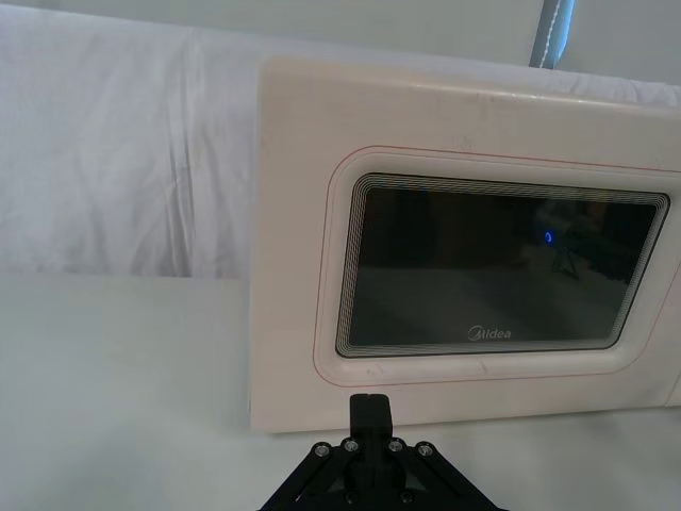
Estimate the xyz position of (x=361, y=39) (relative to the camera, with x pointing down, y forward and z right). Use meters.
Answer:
(-0.394, 0.763, 0.033)

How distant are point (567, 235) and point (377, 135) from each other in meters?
0.156

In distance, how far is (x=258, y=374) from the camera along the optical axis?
270mm

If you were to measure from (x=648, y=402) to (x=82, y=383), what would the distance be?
0.483 meters

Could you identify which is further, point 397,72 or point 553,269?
point 553,269

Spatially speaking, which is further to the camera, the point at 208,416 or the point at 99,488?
the point at 208,416

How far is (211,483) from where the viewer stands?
277 millimetres

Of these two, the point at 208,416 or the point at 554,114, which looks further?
the point at 208,416

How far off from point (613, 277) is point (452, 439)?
0.559 feet

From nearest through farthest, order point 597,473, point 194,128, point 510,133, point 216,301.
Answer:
1. point 510,133
2. point 597,473
3. point 216,301
4. point 194,128

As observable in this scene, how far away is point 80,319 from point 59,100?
0.929 ft

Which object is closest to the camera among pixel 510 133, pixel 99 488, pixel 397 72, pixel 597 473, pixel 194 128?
pixel 397 72

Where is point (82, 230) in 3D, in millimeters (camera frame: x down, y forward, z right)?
(-36, 575, -358)

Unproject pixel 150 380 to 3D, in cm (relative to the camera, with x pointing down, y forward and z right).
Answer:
(10.8, 36.4, -16.7)

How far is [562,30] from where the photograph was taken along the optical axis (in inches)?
31.14

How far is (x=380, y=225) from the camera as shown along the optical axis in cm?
25.1

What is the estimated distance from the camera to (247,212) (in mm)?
604

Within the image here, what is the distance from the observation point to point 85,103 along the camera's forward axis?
525 mm

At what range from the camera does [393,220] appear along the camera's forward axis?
0.252m

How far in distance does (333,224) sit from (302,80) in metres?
0.077

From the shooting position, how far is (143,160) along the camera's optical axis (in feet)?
1.826

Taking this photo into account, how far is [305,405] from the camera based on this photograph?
0.288 meters

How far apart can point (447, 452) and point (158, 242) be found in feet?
1.557
